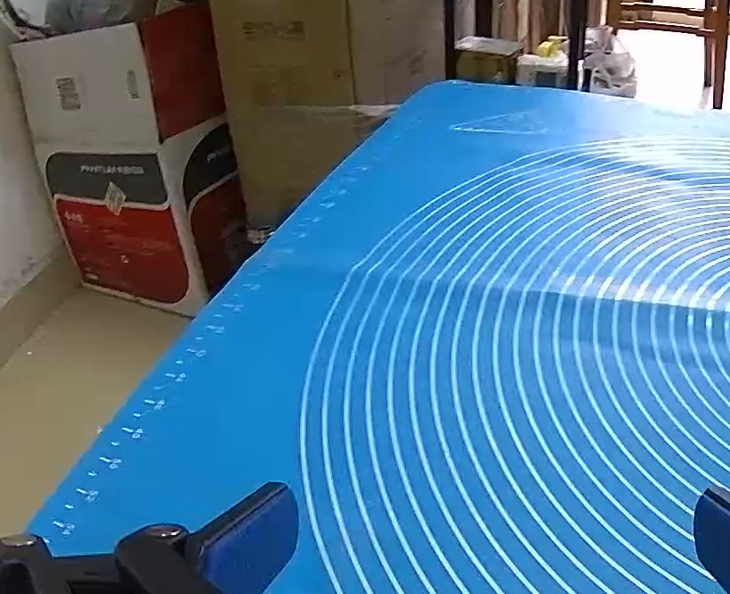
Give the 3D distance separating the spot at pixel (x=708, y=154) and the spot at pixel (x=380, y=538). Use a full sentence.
The Euclidean distance from the spot at pixel (x=708, y=154) to the spot at pixel (x=380, y=538) measures 0.398 meters.
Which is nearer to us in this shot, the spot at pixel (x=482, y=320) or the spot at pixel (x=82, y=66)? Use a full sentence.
Between the spot at pixel (x=482, y=320) and the spot at pixel (x=82, y=66), the one that comes first in depth is the spot at pixel (x=482, y=320).
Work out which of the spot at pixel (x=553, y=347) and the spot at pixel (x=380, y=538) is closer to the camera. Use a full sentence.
Weighing the spot at pixel (x=553, y=347) against the spot at pixel (x=380, y=538) for camera distance, the nearer is the spot at pixel (x=380, y=538).
